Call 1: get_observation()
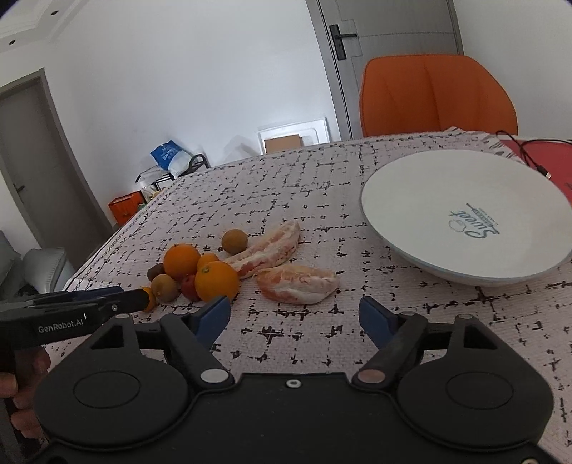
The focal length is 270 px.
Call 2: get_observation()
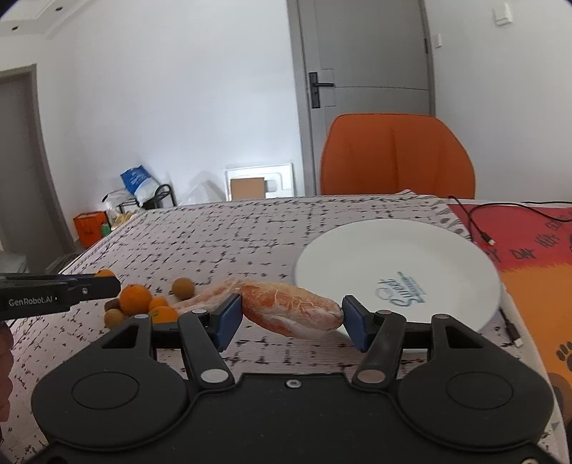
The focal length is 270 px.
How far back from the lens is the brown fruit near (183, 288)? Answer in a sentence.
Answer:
Its depth is about 277 millimetres.
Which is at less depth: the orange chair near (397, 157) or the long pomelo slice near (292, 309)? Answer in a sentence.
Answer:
It's the long pomelo slice.
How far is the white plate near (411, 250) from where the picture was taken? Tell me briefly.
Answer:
Maybe 298 millimetres.
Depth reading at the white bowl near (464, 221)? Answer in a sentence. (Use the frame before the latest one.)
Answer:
I'd estimate 211 millimetres.
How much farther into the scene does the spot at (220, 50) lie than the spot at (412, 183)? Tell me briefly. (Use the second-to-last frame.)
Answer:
1128 millimetres farther.
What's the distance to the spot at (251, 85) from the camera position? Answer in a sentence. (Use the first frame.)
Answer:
I'd estimate 1520 millimetres.
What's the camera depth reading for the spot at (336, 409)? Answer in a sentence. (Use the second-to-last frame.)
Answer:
The camera is 46 millimetres from the spot at (336, 409).
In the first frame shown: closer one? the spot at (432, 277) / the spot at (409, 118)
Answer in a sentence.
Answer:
The spot at (432, 277) is in front.
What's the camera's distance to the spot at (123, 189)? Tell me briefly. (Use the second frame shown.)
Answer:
Somewhere near 1832 millimetres.
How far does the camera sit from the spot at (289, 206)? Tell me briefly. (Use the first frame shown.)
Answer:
Approximately 312 millimetres.
